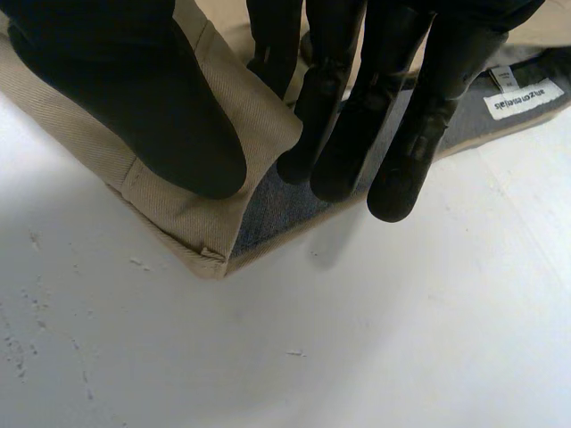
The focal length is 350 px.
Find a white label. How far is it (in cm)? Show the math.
Location: (514, 102)
Endpoints: (521, 88), (528, 109)
Apparent span = sqrt((528 - 521)**2 + (109 - 88)**2) = 22 px
Real span ~ 1.6 cm
Depth = focal length * real span / apparent span = 350 * 1.6 / 22 = 25.5 cm
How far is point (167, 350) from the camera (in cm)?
11.7
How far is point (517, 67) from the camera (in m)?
0.25
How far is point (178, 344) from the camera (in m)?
0.12
